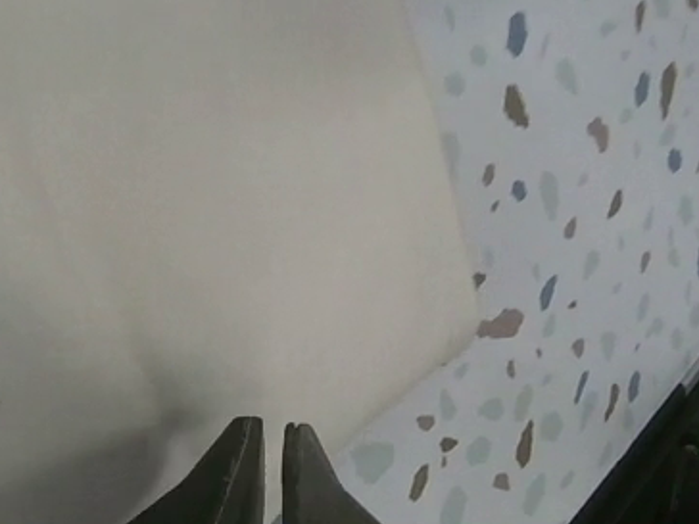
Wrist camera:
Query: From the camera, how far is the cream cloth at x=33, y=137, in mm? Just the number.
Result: 141
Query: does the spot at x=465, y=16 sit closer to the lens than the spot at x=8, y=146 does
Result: No
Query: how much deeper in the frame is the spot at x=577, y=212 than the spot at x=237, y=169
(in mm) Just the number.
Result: 148
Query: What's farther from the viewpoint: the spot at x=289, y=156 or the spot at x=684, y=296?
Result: spot at x=684, y=296
